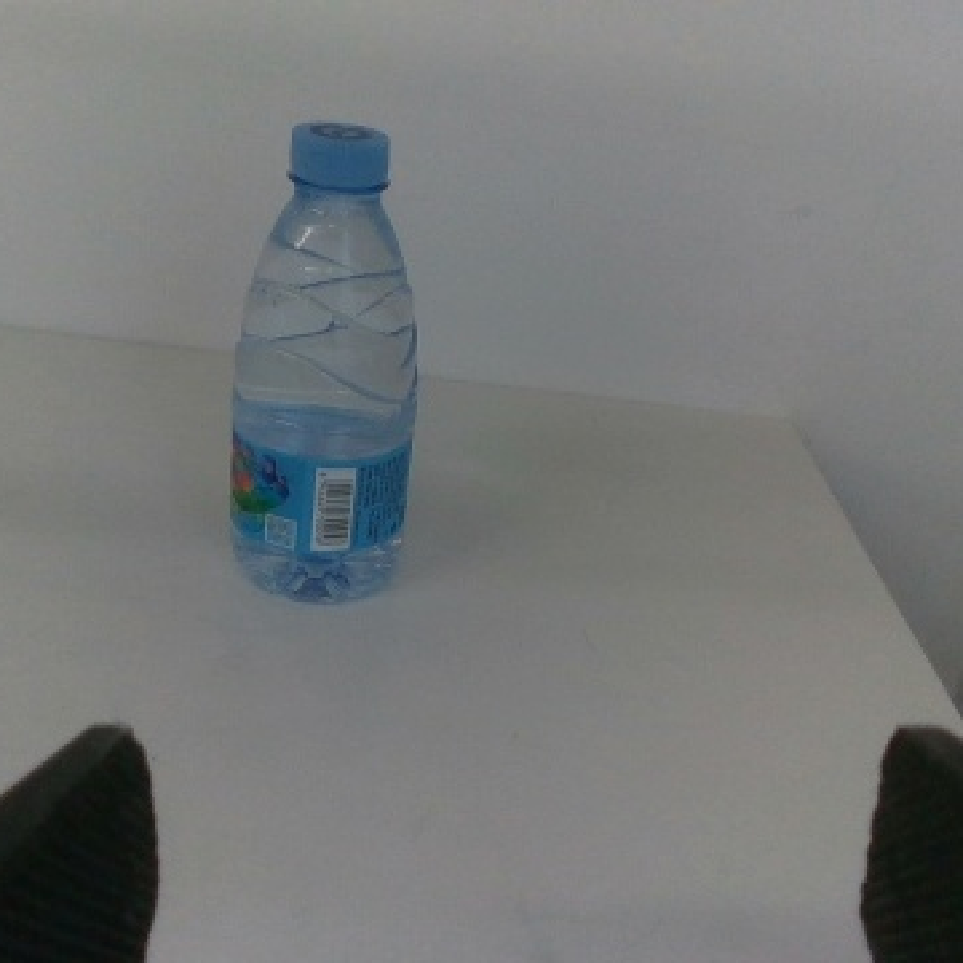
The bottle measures 0.064 meters across.
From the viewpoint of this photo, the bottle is 0.418 meters away.
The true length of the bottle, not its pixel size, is 0.170 meters.
